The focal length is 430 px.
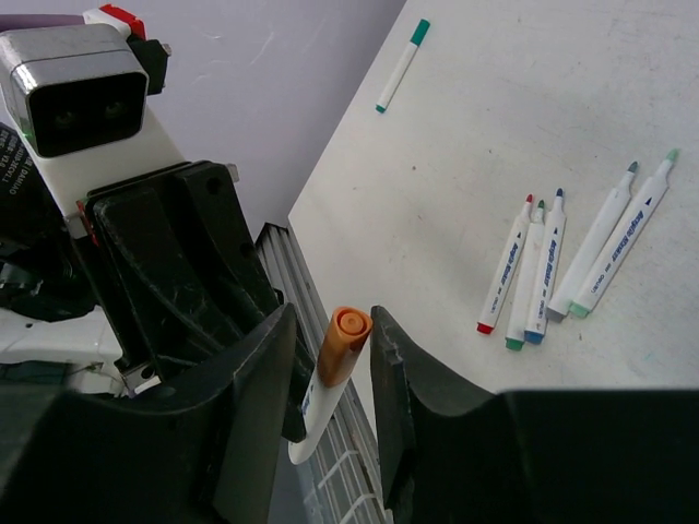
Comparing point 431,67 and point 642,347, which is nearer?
point 642,347

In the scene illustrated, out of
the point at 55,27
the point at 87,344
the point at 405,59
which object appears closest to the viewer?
the point at 55,27

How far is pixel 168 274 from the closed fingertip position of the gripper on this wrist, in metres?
0.074

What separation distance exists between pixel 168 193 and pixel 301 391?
10.3 centimetres

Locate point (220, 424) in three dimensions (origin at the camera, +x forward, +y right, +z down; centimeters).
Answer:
(6.4, -2.0, 2.4)

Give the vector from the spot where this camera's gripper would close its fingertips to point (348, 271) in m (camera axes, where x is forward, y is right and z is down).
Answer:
(0.377, 0.005, -0.013)

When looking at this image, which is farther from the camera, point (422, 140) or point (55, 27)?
point (422, 140)

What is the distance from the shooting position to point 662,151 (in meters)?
0.260

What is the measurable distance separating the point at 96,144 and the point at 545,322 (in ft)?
0.909

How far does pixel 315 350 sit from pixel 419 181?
24.7 cm

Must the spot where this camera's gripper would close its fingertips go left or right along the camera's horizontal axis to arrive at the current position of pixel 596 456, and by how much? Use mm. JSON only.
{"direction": "right", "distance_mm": 25}

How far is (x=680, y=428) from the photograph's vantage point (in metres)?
0.033

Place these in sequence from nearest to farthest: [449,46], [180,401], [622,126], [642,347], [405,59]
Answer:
[180,401] → [642,347] → [622,126] → [449,46] → [405,59]

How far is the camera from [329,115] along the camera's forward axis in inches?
28.26

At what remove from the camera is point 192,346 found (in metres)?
0.199

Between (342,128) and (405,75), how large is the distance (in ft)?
0.480

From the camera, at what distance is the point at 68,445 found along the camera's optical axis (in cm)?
3.5

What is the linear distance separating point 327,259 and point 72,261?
34.5 centimetres

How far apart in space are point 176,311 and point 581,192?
27.3cm

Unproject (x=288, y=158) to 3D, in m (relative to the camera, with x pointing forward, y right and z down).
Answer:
(0.740, -0.105, -0.189)

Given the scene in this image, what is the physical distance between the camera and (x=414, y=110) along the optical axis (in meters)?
0.507

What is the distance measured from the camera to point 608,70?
1.006ft

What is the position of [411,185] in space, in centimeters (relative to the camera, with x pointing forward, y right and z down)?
(47.0, 6.7, -9.1)

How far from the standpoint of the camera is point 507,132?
37.3 cm

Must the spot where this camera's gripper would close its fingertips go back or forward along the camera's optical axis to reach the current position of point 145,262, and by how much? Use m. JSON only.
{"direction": "forward", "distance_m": 0.022}

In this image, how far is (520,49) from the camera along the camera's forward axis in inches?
15.27

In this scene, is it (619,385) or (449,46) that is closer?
(619,385)
